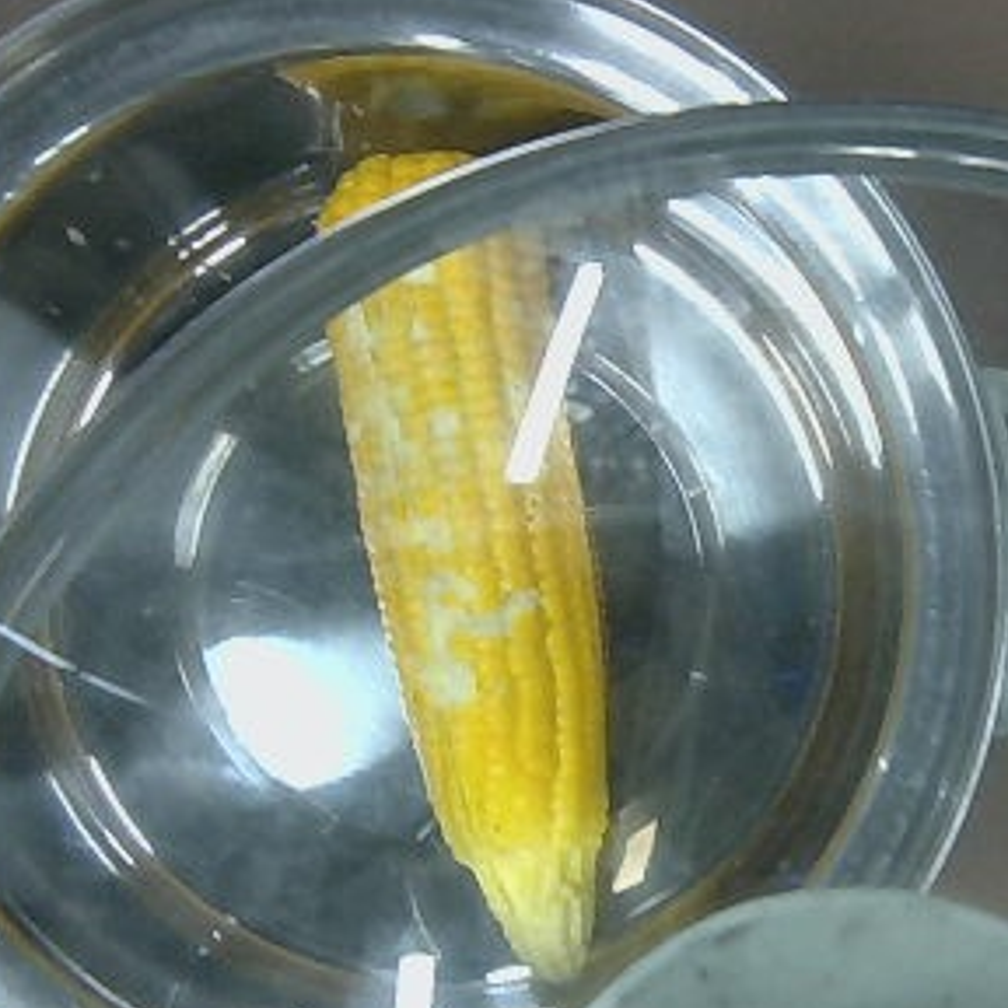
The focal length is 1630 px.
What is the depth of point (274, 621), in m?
0.345
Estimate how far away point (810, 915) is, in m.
0.162
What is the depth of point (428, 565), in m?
0.346
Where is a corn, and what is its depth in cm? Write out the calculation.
Pixel: (481, 561)
Endpoints: (388, 630), (595, 596)
Size in the image = sqrt((595 - 388)^2 + (630 - 596)^2) = 210 px
Real size ≈ 4.5 cm
Distance = focal length * real size / size in the image = 1630 * 4.5 / 210 = 34.9 cm
